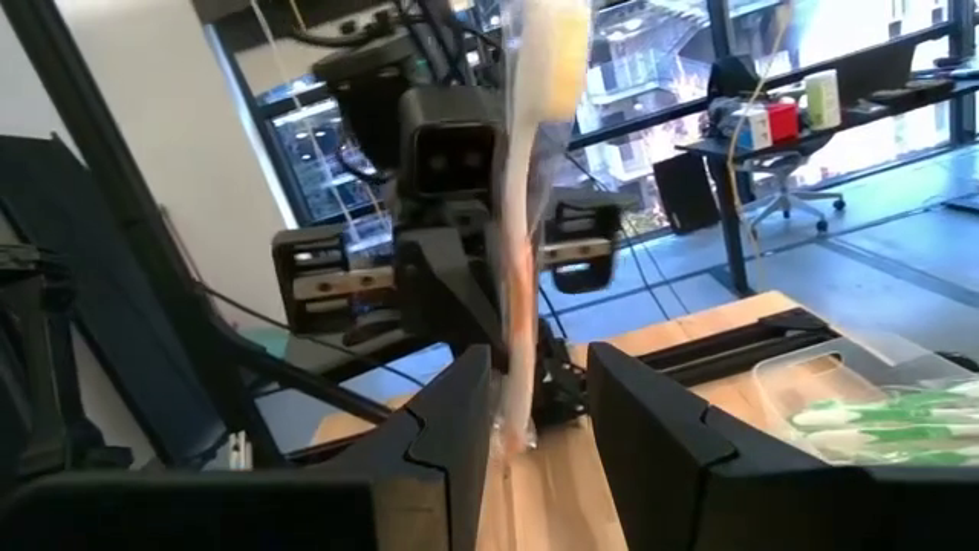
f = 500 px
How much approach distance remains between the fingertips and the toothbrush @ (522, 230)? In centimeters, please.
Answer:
5.4
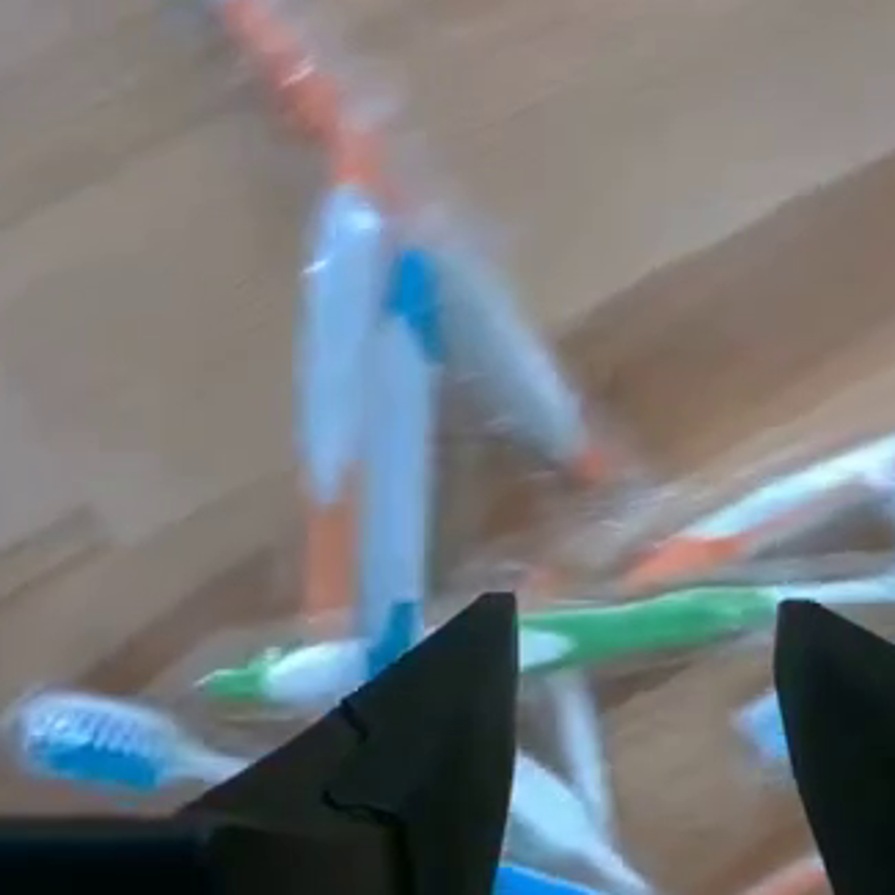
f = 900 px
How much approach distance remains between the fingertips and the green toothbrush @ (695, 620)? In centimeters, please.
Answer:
8.1
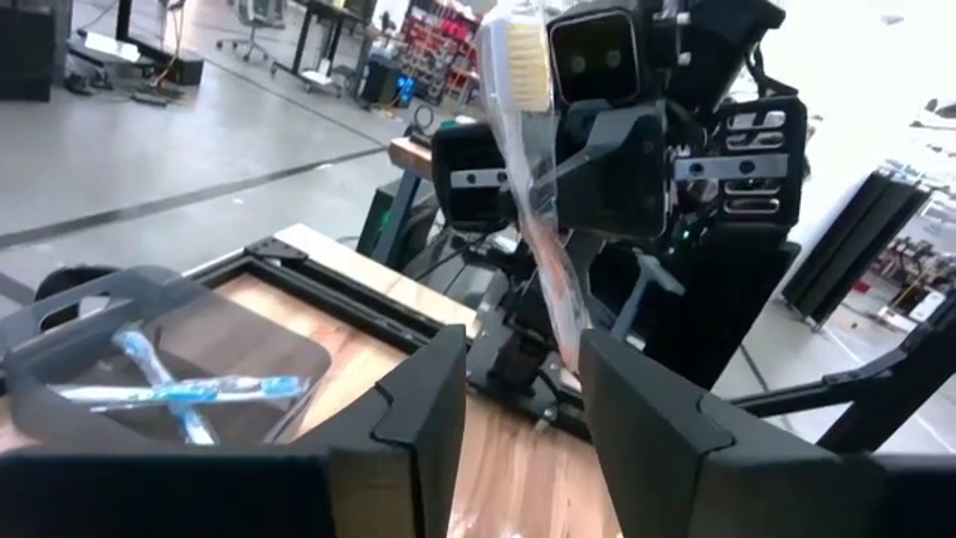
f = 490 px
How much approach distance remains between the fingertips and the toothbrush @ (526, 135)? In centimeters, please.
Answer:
5.8
